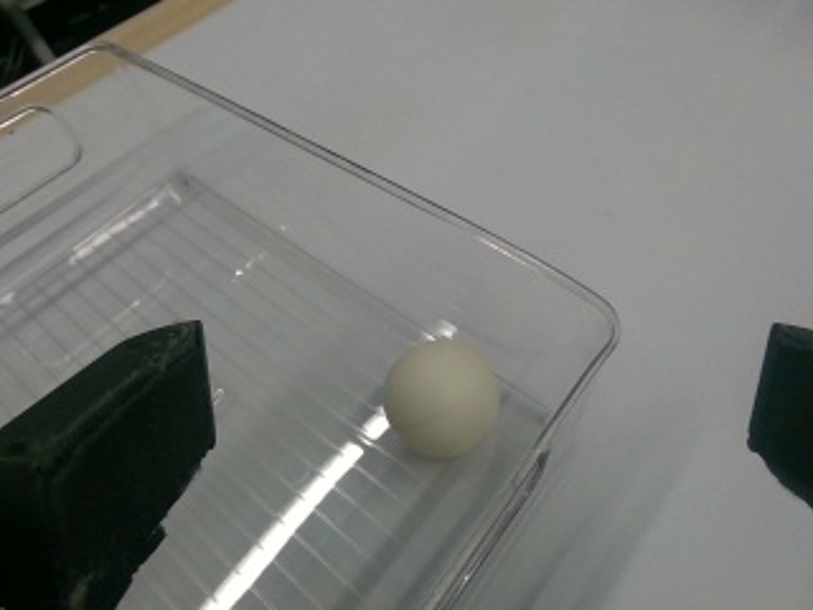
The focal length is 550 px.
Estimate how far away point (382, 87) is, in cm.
34.4
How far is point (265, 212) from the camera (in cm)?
29.1
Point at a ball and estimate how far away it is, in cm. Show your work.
Location: (445, 397)
Opposite edges: (400, 440), (484, 356)
Apparent size = sqrt((484 - 400)^2 + (440 - 356)^2) = 119 px
Physical size: about 4.1 cm
Distance from the camera = focal length * physical size / apparent size = 550 * 4.1 / 119 = 18.9 cm
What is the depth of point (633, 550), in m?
0.189
